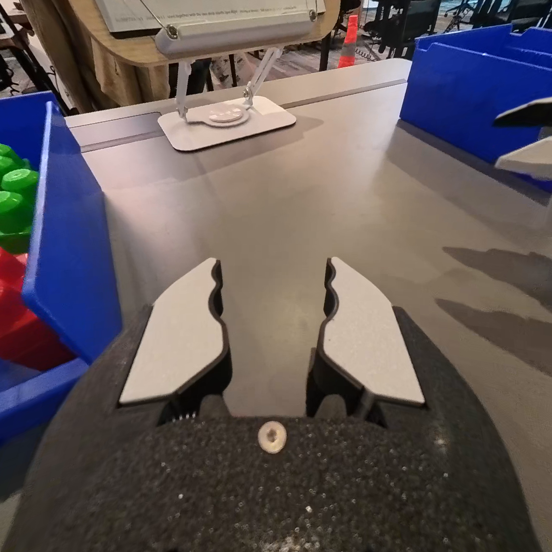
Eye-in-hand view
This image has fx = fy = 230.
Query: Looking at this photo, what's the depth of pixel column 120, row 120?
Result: 44.7 cm
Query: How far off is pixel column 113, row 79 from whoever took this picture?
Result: 104.9 cm
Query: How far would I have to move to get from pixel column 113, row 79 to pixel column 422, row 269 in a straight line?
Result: 149.4 cm
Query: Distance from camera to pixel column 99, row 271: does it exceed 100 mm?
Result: yes
